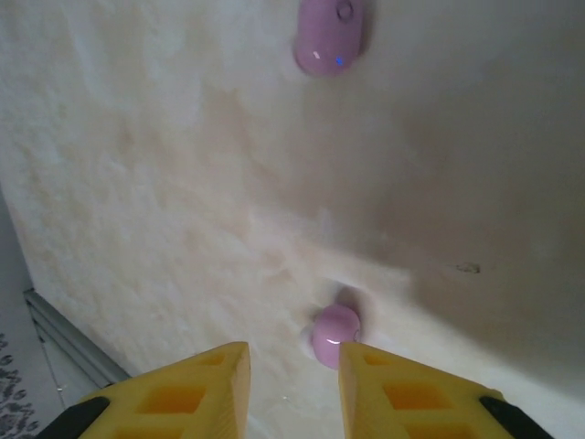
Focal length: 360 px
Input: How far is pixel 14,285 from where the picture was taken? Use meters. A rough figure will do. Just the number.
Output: 0.45
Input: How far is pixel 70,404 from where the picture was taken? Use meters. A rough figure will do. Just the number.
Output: 0.49
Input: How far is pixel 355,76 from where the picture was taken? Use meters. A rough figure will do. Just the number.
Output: 0.09
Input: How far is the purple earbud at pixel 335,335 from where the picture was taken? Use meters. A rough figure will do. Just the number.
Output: 0.11
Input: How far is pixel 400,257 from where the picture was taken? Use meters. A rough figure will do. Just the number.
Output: 0.10
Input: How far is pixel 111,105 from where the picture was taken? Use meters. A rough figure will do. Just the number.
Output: 0.18
